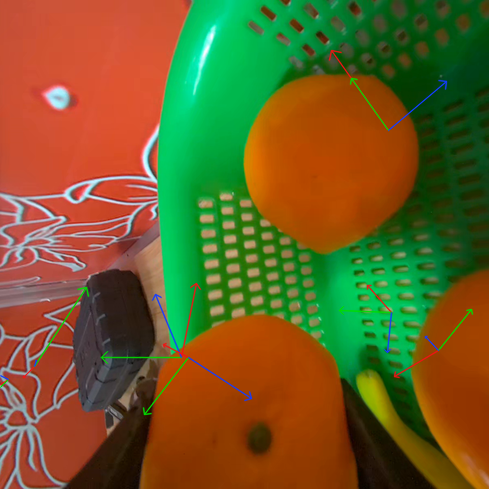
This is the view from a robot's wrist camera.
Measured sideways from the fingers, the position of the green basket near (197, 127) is 1 inch left.
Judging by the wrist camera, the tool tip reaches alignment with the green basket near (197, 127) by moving up.
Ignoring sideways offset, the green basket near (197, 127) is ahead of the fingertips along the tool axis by 3 inches.
